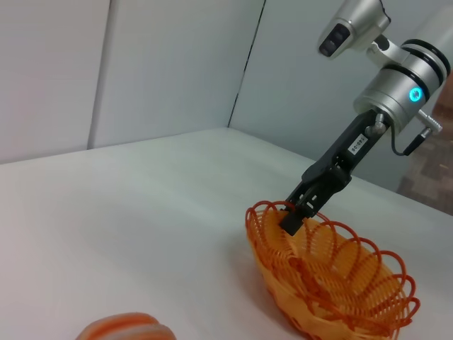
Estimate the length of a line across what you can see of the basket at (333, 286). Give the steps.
Real span ≈ 13.9 cm
Edges: (247, 235), (404, 325)
Span in pixels = sqrt((404 - 247)^2 + (325 - 235)^2) = 181 px
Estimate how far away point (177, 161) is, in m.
0.623
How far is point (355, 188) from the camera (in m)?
0.754
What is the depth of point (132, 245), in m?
0.383
